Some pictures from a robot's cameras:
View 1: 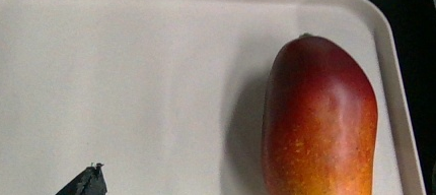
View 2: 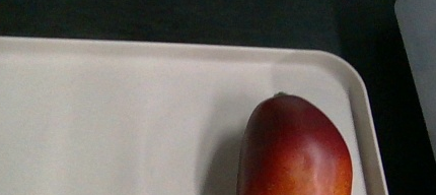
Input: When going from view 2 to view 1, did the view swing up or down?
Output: Down.
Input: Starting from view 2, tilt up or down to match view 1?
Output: Down.
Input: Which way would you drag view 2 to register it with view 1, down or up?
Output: Up.
